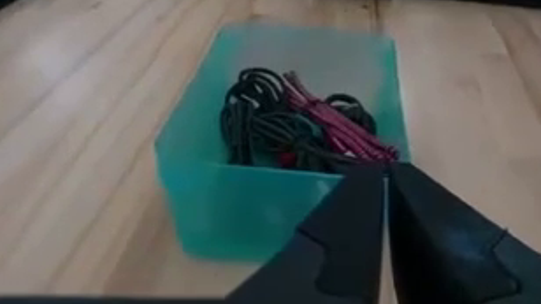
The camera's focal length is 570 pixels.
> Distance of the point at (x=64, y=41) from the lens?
551 mm.
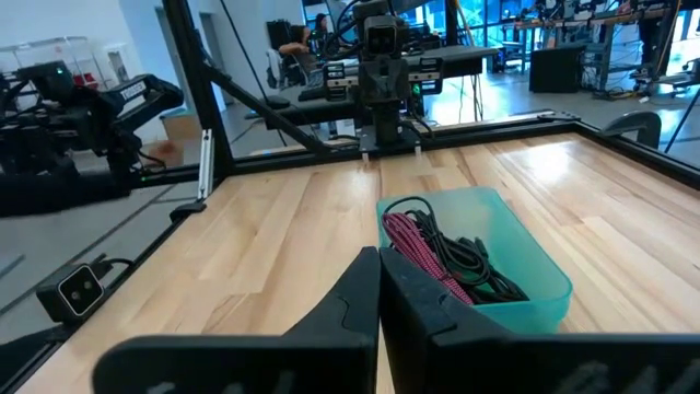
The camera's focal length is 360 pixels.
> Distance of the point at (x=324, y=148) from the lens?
761 mm.
